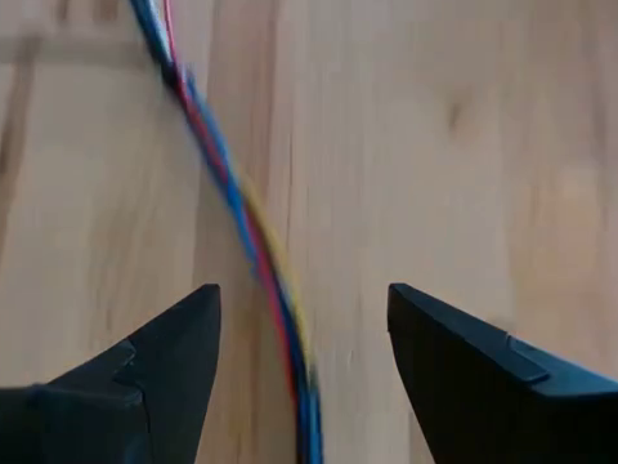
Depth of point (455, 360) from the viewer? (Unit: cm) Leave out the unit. 7.7
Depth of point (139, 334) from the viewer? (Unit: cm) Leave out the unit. 7.2
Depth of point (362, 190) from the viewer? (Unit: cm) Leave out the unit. 18.3
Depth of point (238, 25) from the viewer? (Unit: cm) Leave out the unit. 19.3
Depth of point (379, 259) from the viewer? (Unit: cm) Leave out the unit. 17.7
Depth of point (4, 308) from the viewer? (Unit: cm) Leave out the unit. 15.6
